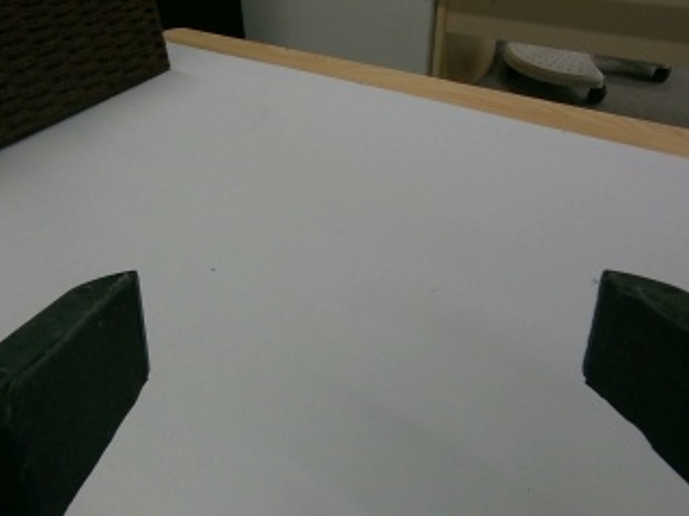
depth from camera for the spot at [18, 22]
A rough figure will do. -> approx. 38 centimeters
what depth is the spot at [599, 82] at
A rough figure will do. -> approx. 162 centimeters
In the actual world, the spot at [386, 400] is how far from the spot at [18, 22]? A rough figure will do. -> approx. 43 centimeters
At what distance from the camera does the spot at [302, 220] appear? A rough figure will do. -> approx. 32 centimeters
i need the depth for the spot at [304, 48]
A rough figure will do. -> approx. 159 centimeters
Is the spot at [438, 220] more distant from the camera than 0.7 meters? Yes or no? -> no
